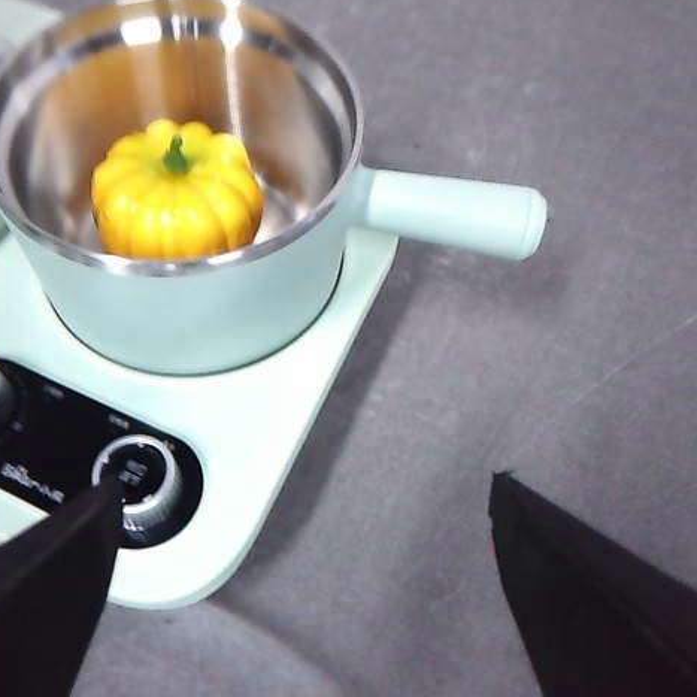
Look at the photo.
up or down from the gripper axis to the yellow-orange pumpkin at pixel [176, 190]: Up
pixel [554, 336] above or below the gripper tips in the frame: Above
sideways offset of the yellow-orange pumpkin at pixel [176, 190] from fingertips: Left by 5.8 cm
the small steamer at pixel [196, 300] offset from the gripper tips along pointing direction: 14.4 cm
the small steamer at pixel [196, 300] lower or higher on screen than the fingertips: Higher
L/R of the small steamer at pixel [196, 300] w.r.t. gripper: Left
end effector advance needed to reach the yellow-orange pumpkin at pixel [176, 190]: 20.1 cm
